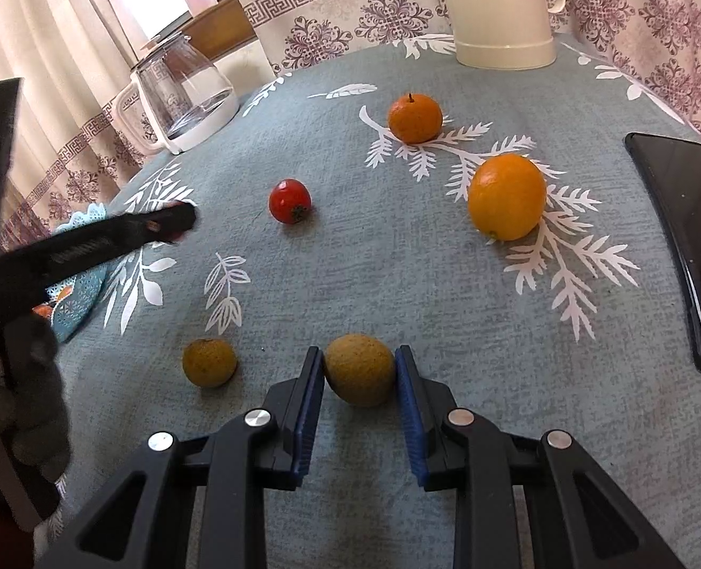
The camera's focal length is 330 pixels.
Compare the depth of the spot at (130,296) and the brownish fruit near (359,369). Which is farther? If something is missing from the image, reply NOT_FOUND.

the spot at (130,296)

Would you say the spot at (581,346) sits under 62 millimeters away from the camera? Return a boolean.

false

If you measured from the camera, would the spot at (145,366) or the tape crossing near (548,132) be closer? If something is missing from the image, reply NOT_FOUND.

NOT_FOUND

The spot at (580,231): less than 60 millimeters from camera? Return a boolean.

false

